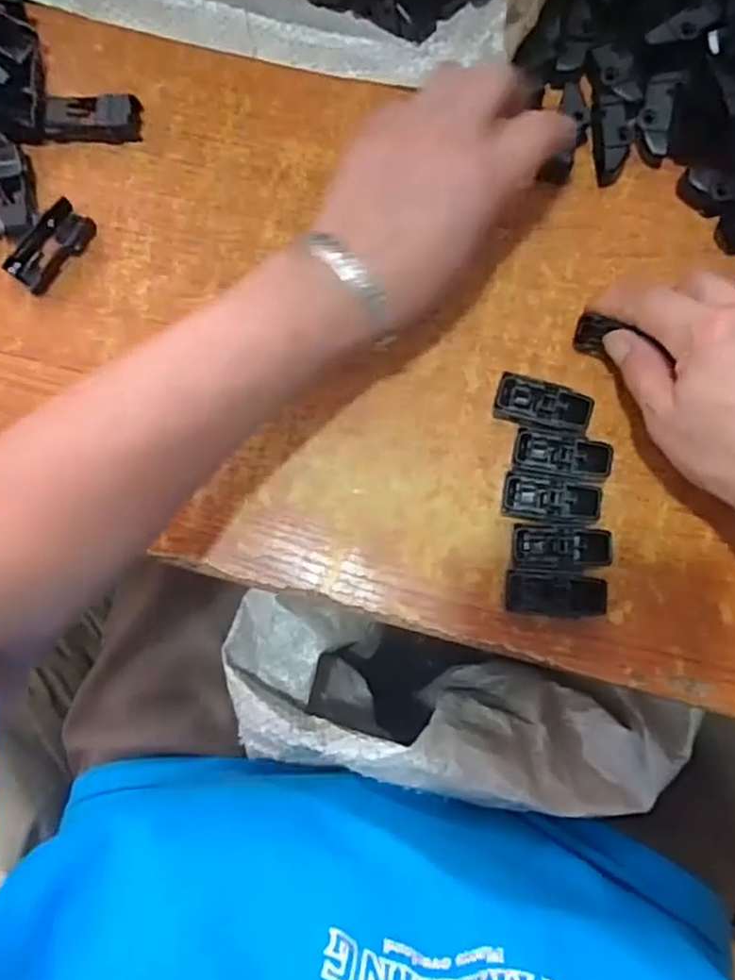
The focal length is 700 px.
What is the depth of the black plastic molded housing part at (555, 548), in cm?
36.2
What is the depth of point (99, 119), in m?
0.398
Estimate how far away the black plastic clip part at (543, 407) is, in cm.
37.1
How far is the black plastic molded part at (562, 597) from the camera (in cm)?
36.0
